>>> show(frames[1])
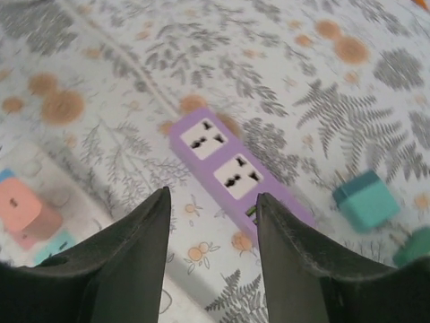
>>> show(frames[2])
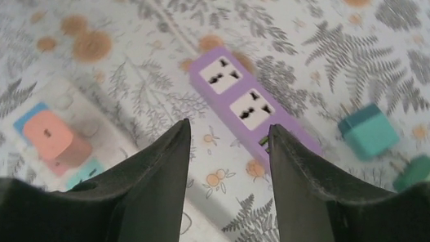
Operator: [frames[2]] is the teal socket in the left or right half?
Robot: Right.
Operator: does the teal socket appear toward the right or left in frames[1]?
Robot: Right.
